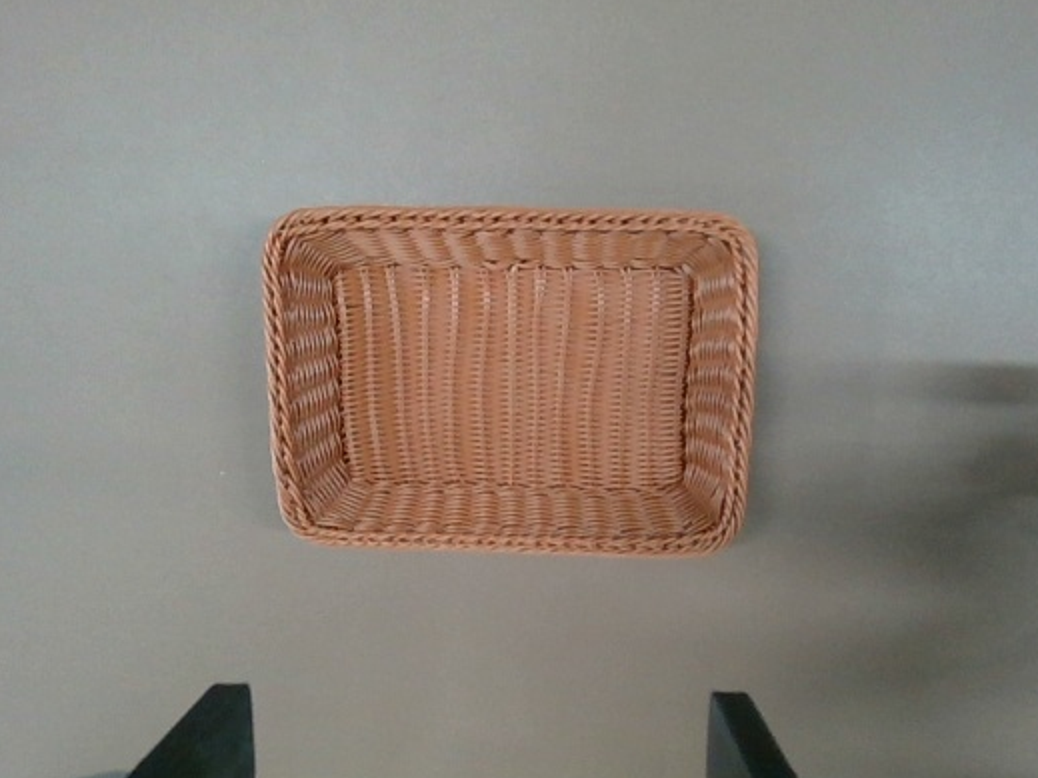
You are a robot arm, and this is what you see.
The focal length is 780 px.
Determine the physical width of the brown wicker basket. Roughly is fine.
0.24 m
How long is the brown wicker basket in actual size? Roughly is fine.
0.34 m
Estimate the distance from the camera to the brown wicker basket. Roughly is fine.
0.61 m
